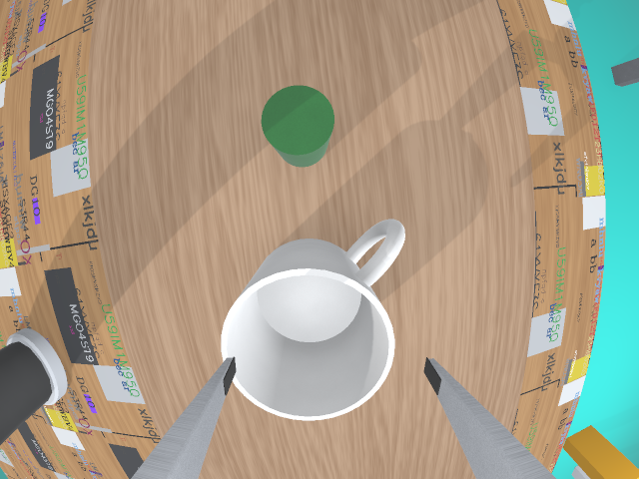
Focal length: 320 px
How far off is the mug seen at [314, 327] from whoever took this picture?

The camera is separated from the mug seen at [314, 327] by 0.239 m.

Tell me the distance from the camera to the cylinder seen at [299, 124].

The cylinder seen at [299, 124] has a depth from the camera of 0.152 m.

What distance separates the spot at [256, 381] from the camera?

The spot at [256, 381] sits 0.162 m from the camera.

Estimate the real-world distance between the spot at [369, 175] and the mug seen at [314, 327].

A straight line from the spot at [369, 175] to the mug seen at [314, 327] would be 0.122 m long.

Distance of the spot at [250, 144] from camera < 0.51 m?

Yes

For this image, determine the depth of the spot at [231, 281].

The photo places the spot at [231, 281] at a depth of 0.236 m.

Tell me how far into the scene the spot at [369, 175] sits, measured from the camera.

The photo places the spot at [369, 175] at a depth of 0.227 m.

